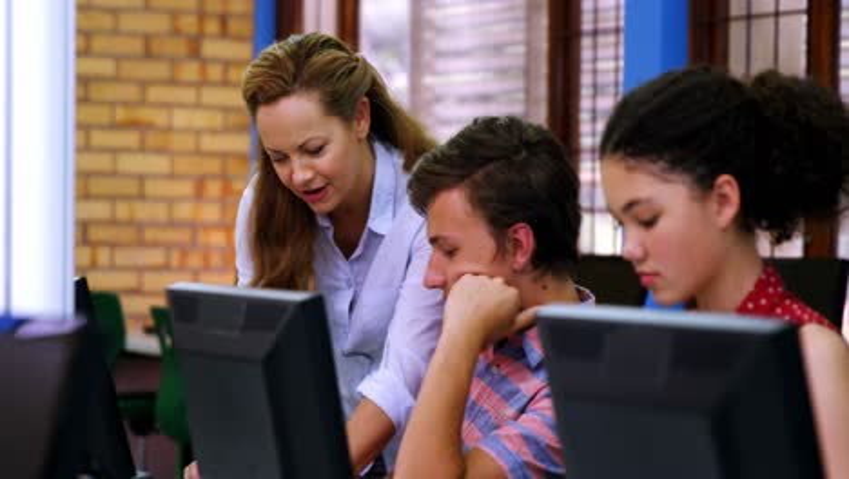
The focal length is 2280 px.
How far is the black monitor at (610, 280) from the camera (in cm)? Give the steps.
Endpoints: (576, 280), (639, 280)
True span: about 11.9 cm
Apparent span = 639 - 576 = 63 px
Distance from the camera = focal length * true span / apparent span = 2280 * 11.9 / 63 = 430.7 cm
